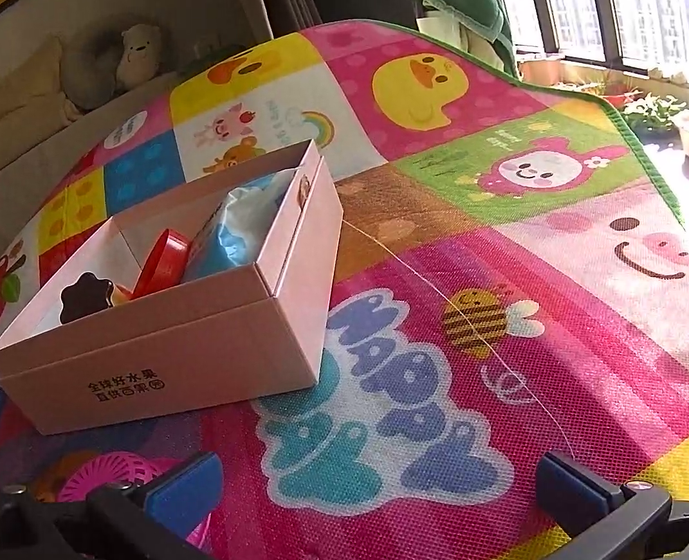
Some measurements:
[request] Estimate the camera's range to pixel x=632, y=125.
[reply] Maybe 170.6 cm.
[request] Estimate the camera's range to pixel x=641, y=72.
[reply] Maybe 196.5 cm.
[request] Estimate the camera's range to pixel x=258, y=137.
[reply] Maybe 51.2 cm.
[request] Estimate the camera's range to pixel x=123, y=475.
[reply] Maybe 16.1 cm.
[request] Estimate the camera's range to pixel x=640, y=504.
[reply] Maybe 7.0 cm.
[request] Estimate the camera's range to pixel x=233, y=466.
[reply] Maybe 19.1 cm.
